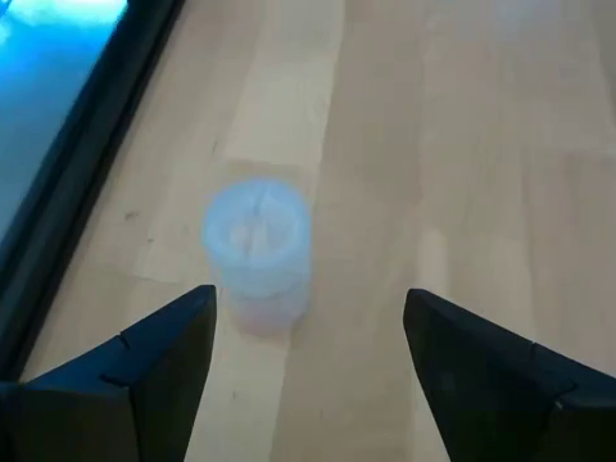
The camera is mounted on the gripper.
What depth would a depth sensor at the camera report for the spot at pixel [485, 32]?
[A] 37.9 centimetres
[B] 24.6 centimetres
B
Tell me the distance from the viewpoint to the spot at pixel [55, 90].
[A] 36.7 centimetres
[B] 21.5 centimetres
B
Now find how far the spot at pixel [571, 235] is from the black frame rail @ [53, 244].
[A] 14.1 centimetres
[B] 21.9 centimetres
B
Estimate the camera's range to the black frame rail @ [53, 244].
[A] 8.1 centimetres
[B] 16.3 centimetres
B
how much behind the spot at pixel [362, 306] is the spot at pixel [279, 134]
[A] 5.7 centimetres
[B] 3.9 centimetres
B
quick check: the spot at pixel [82, 21] or the spot at pixel [571, 235] closer to cam?
[A] the spot at pixel [82, 21]
[B] the spot at pixel [571, 235]
B
